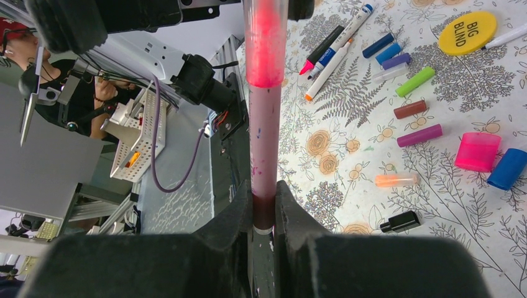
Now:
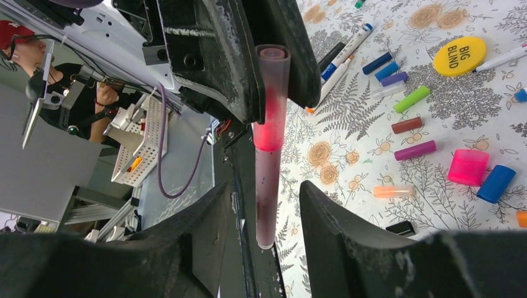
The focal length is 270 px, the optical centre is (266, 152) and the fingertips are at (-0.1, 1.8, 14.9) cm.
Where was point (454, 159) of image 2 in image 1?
[462, 143]
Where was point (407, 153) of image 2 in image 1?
[410, 138]
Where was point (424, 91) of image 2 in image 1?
[429, 72]
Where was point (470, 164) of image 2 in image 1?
[479, 148]
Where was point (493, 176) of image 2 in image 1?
[505, 160]
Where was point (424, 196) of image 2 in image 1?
[429, 184]
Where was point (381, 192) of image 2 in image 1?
[384, 181]
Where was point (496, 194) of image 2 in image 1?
[509, 180]
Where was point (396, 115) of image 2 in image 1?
[399, 99]
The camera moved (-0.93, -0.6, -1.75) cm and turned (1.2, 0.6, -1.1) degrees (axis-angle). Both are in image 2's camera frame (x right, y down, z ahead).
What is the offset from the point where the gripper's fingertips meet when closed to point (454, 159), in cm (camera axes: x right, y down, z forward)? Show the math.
Same point in image 1: (462, 143)
Lens distortion: small
With the camera's turn undone = (462, 143) rotated by (-1.2, -0.6, 1.1) degrees = (458, 152)
Shift in y = 152 - 159 = -7 px, too small to triangulate
Depth ≈ 25.4 cm
Right of the camera ≈ 18.0 cm
Down from the camera ≈ 0.7 cm
From the fingertips = (right, down, depth) - fingertips = (18.0, 0.7, 25.4) - (-0.1, 1.8, 14.9) = (18.1, -1.1, 10.5) cm
Between the fingers? no
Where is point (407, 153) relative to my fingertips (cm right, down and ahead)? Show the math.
Same point in image 1: (410, 138)
Lens distortion: small
With the camera's turn undone = (410, 138) rotated by (-1.2, -0.6, 1.1) degrees = (406, 146)
Shift in y = 146 - 153 = -7 px, too small to triangulate
Depth ≈ 29.1 cm
Right of the camera ≈ 15.4 cm
Down from the camera ≈ 0.1 cm
From the fingertips = (right, down, depth) - fingertips = (15.4, 0.1, 29.1) - (-0.1, 1.8, 14.9) = (15.5, -1.7, 14.2) cm
Between the fingers? no
